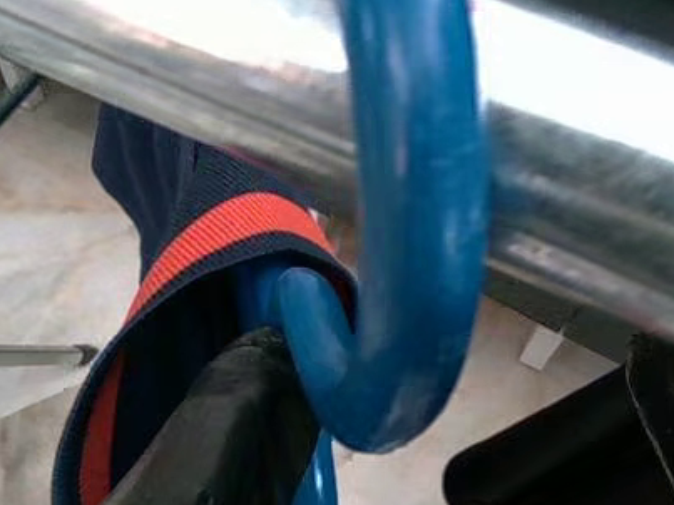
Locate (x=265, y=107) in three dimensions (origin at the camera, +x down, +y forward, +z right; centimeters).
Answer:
(-1.4, 6.7, -0.7)

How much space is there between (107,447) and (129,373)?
0.011m

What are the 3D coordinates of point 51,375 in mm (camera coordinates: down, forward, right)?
(175, 969, -402)

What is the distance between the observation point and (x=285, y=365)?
0.082m

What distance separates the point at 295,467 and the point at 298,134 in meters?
0.040

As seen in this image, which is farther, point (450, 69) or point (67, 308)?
point (67, 308)

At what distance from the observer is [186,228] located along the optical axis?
0.356 ft

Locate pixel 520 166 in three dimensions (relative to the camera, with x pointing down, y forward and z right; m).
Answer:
(-0.007, 0.059, 0.016)

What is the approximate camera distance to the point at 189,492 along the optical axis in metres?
0.062

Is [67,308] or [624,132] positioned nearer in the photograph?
[624,132]

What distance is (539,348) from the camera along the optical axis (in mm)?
1009

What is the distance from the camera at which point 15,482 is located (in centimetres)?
87.1

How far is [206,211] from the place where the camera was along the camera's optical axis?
0.358ft

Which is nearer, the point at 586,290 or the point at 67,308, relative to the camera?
the point at 586,290

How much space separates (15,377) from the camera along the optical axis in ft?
3.163

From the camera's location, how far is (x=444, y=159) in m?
0.054

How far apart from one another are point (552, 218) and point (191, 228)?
0.210 feet

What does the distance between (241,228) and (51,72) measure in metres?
0.034

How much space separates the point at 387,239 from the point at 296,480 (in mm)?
38

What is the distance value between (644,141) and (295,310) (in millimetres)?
45

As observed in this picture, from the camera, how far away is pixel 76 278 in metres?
1.081
